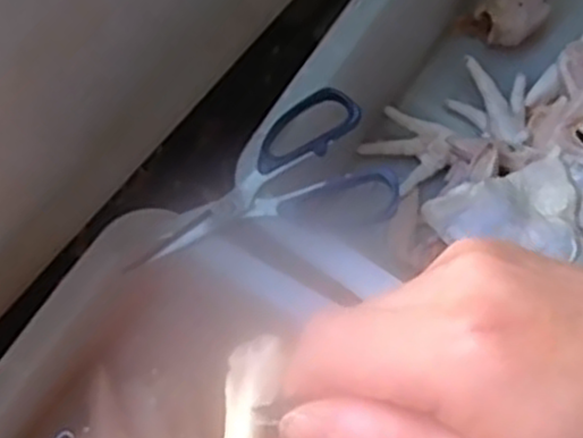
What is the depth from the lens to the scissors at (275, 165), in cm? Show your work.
Edge pixels: (127, 267), (392, 213)
Real size across the line of sight ≈ 17.9 cm
Apparent size = √((392 − 127)² + (267 − 213)²) = 270 px
Focal length ≈ 810 px
Distance = focal length × real size / apparent size = 810 × 17.9 / 270 = 53.7 cm
